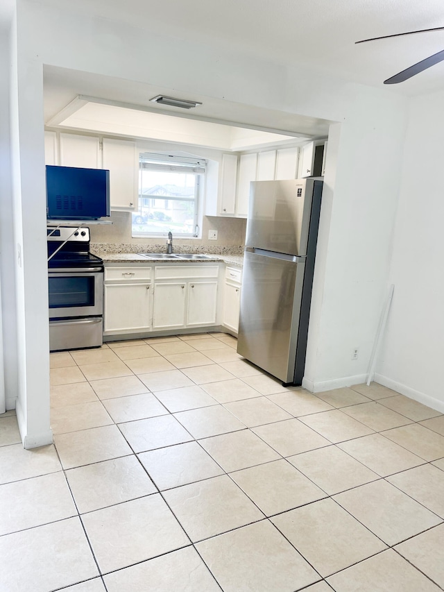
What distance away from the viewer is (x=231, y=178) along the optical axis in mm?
5039

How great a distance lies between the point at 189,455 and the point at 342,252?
75.1 inches

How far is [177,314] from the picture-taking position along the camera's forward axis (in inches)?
184

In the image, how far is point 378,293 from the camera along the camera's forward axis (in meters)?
3.67

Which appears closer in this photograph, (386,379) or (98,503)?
(98,503)

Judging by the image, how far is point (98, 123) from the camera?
4.09 m

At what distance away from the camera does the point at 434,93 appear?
3.16 m

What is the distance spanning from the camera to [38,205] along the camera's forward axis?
7.33 feet

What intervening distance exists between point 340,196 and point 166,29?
167 centimetres

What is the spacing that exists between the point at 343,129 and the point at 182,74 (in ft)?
4.25

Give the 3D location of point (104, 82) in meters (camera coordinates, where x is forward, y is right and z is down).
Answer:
(2.46, -0.67, -1.22)

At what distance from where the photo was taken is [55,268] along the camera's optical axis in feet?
12.9

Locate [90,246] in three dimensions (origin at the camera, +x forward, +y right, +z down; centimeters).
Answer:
(466, -142, -53)

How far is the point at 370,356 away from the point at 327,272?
3.19ft

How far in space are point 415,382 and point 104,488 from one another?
2.55 metres

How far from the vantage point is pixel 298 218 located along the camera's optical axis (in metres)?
3.29

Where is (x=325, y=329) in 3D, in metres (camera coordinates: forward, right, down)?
(3.45, 0.83, 0.27)

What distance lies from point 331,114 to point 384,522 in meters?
2.56

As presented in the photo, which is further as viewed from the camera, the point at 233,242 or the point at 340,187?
the point at 233,242

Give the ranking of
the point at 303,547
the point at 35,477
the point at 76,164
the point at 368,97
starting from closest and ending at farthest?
the point at 303,547 → the point at 35,477 → the point at 368,97 → the point at 76,164

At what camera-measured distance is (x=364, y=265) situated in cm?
353

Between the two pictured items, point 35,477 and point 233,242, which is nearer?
point 35,477

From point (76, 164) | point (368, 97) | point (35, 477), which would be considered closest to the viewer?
point (35, 477)
